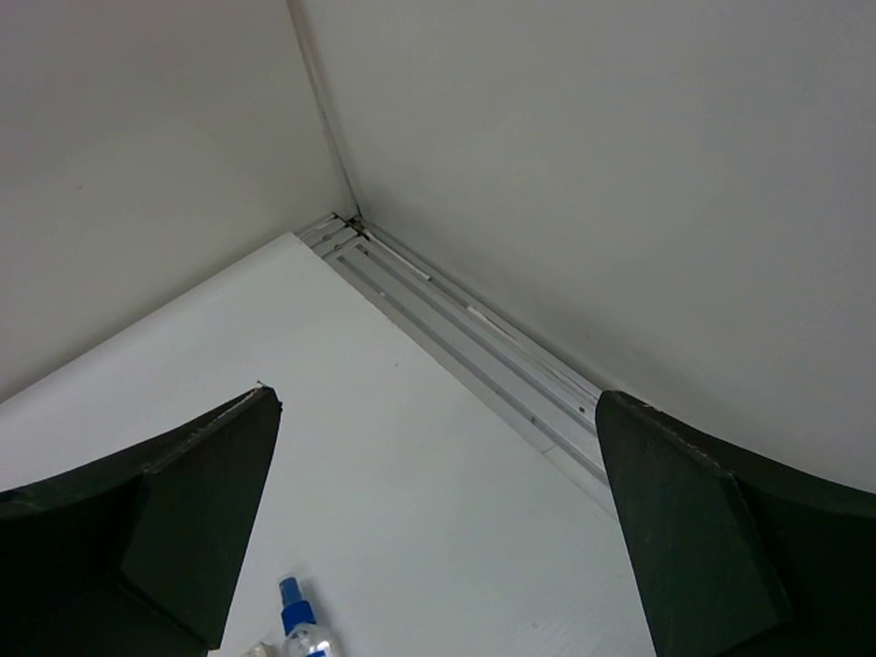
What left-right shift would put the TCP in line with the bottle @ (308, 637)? 8.8 centimeters left.
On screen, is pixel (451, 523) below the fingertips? Yes.
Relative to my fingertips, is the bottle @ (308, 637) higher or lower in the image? Lower.
